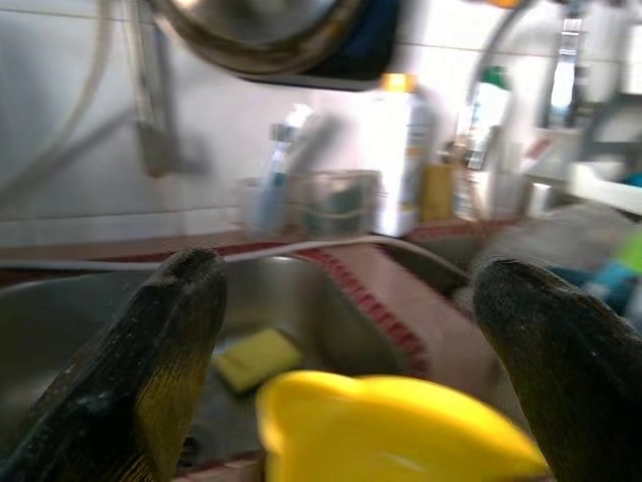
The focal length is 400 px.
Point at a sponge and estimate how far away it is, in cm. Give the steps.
Location: (264, 355)
Opposite edges: (222, 376), (291, 343)
Apparent size = √((291 - 222)² + (376 - 343)²) = 76 px
Real size ≈ 9.9 cm
Depth = focal length · real size / apparent size = 400 · 9.9 / 76 = 52.1 cm
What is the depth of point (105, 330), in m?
0.065
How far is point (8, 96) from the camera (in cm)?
45.9
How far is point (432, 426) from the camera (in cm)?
20.7
